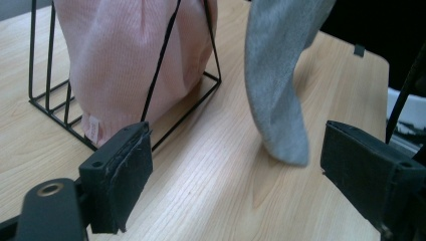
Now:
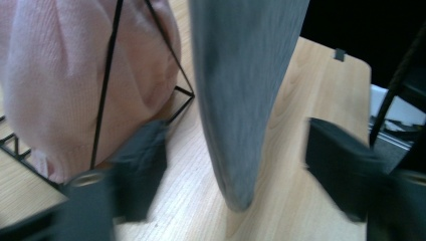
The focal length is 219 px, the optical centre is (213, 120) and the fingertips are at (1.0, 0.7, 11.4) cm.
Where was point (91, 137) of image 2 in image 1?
[142, 105]
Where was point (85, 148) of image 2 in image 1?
[133, 116]
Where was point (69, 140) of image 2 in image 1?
[124, 106]
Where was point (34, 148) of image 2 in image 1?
[89, 114]
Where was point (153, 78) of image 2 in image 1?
[189, 60]
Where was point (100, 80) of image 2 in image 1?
[159, 52]
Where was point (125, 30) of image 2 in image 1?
[182, 8]
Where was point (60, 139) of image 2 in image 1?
[116, 105]
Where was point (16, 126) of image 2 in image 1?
[82, 90]
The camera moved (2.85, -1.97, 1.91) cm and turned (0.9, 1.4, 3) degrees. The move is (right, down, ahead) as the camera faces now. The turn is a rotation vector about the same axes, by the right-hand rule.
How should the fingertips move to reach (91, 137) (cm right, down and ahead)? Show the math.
Match in image 1: (142, 105)
Lens distortion: small
Without the rotation = (142, 105) rotated by (-0.9, -1.4, -3) degrees = (135, 112)
Shift in x = 135 - 91 = 44 px
Pixels from centre = 135 - 213 = -78 px
Depth = (focal length * move right - pixels from centre * move ahead) / shift = (219 * 2.85 - (-78) * 1.91) / 44 = (624.15 - (-148.98)) / 44 = 773.13 / 44 = 17.6 cm
Right of the camera = (x - centre x) * depth / focal length = (91 - 213) * 17.6 / 219 = -9.8 cm
Down from the camera = (y - centre y) * depth / focal length = (137 - 120) * 17.6 / 219 = 1.4 cm
From the fingertips = (right, down, depth) - fingertips = (-9.8, 1.4, 17.6) - (1.0, 0.7, 11.4) = (-10.8, 0.7, 6.2) cm
Between the fingers? no
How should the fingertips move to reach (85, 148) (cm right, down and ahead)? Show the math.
Match in image 1: (133, 116)
Lens distortion: small
Without the rotation = (133, 116) rotated by (-0.9, -1.4, -3) degrees = (127, 124)
Shift in x = 127 - 85 = 42 px
Pixels from centre = 127 - 213 = -86 px
Depth = (focal length * move right - pixels from centre * move ahead) / shift = (219 * 2.85 - (-86) * 1.91) / 42 = (624.15 - (-164.26)) / 42 = 788.41 / 42 = 18.8 cm
Right of the camera = (x - centre x) * depth / focal length = (85 - 213) * 18.8 / 219 = -11.0 cm
Down from the camera = (y - centre y) * depth / focal length = (148 - 120) * 18.8 / 219 = 2.4 cm
From the fingertips = (right, down, depth) - fingertips = (-11.0, 2.4, 18.8) - (1.0, 0.7, 11.4) = (-12.0, 1.7, 7.4) cm
Between the fingers? no
